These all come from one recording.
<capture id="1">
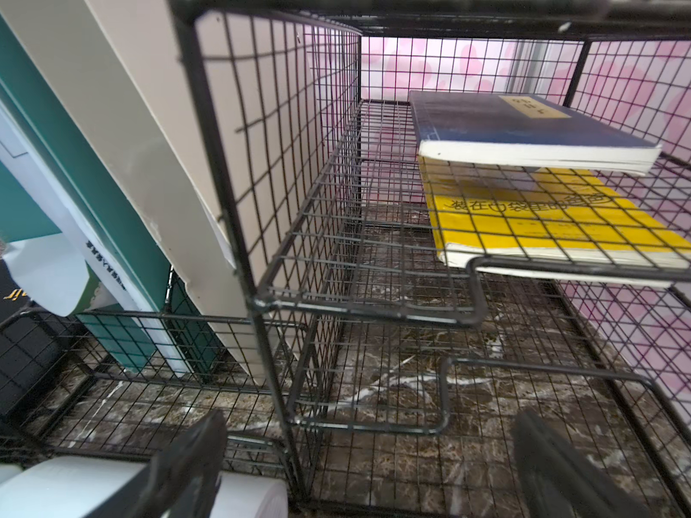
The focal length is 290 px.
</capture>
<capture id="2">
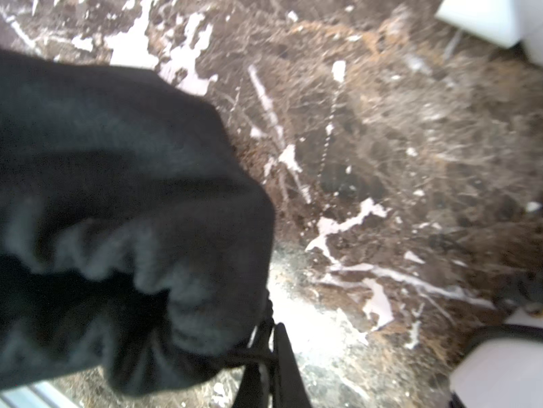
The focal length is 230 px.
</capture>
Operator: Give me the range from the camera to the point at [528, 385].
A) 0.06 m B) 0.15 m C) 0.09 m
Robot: C
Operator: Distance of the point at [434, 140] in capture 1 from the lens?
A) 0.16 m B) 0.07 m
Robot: A
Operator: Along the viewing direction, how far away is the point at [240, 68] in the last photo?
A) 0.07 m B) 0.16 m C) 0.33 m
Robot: B
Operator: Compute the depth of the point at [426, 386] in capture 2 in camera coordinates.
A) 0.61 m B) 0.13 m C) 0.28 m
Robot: B
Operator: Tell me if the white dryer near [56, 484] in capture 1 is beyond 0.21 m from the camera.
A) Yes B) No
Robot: B
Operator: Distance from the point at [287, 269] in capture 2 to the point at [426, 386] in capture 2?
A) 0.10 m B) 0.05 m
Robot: A
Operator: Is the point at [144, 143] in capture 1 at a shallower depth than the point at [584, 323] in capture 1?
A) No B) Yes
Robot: B
